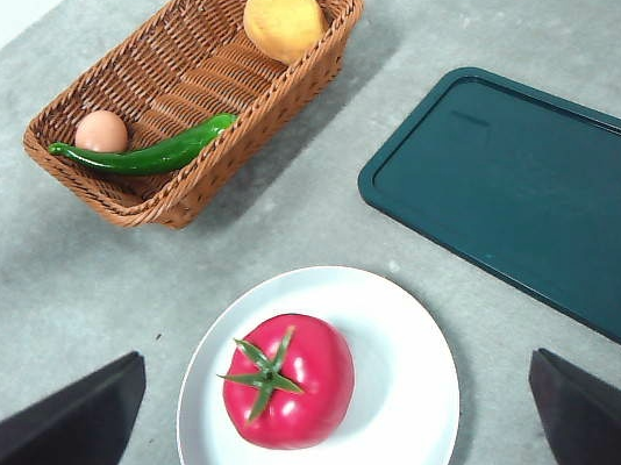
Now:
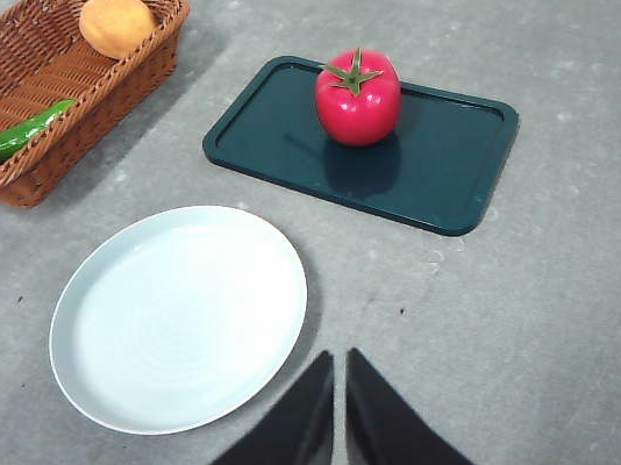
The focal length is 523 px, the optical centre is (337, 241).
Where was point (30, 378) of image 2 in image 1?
[158, 434]
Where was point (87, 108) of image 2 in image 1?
[242, 134]
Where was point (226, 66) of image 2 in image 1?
[396, 73]
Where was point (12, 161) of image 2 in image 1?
[161, 194]
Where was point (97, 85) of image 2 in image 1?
[254, 106]
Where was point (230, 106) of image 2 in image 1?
[395, 131]
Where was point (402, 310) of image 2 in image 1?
hidden
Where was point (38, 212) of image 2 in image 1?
[185, 235]
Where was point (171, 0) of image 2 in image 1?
out of view
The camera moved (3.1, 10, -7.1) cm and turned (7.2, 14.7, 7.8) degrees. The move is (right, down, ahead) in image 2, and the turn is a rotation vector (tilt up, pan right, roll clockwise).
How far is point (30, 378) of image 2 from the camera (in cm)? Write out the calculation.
In image 1: (158, 434)
Lens distortion: small
With the camera's turn undone = (158, 434) rotated by (-7.2, -14.7, -7.8) degrees = (12, 583)
Disparity in y = 583 - 378 = 205 px
Pixels from centre = 583 - 241 = 342 px
Depth = (focal length * move down - pixels from centre * move ahead) / disparity = (523 * 10 - 342 * (-7.1)) / 205 = (5230 - (-2428.2)) / 205 = 7658.2 / 205 = 37.4 cm
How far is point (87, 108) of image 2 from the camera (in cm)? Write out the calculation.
In image 1: (242, 134)
Lens distortion: small
With the camera's turn undone = (242, 134) rotated by (-7.2, -14.7, -7.8) degrees = (86, 219)
Disparity in y = 219 - 108 = 111 px
Pixels from centre = 219 - 241 = -22 px
Depth = (focal length * move down - pixels from centre * move ahead) / disparity = (523 * 10 - (-22) * (-7.1)) / 111 = (5230 - 156.2) / 111 = 5073.8 / 111 = 45.7 cm
